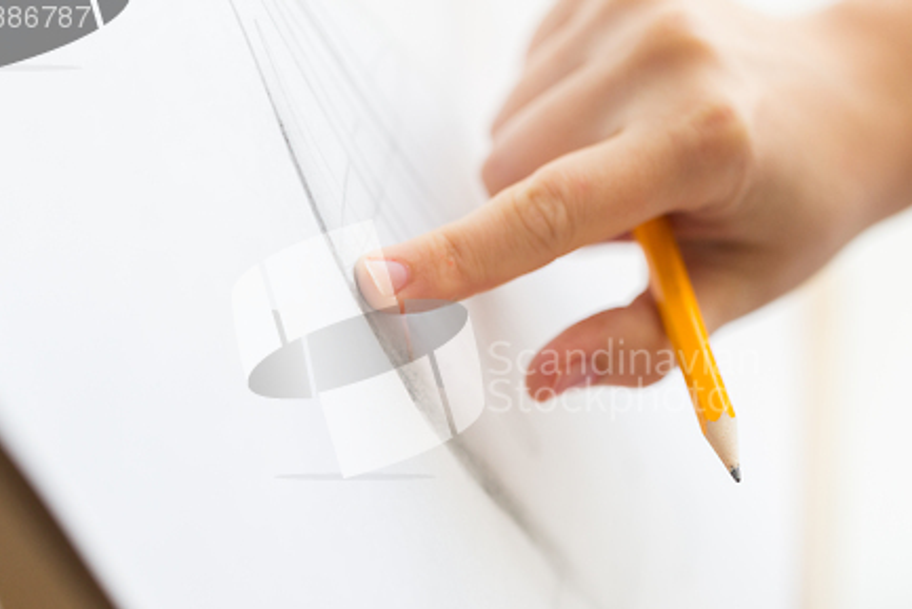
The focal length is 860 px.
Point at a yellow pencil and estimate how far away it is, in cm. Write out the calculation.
Pixel: (689, 340)
Opposite edges: (649, 222), (738, 481)
Size in the image = sqrt((738 - 649)^2 + (481 - 222)^2) = 274 px
Physical size ≈ 5.8 cm
Depth = focal length * physical size / size in the image = 860 * 5.8 / 274 = 18.2 cm
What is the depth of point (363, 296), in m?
0.140
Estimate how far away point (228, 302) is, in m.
0.127
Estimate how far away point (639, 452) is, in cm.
22.3
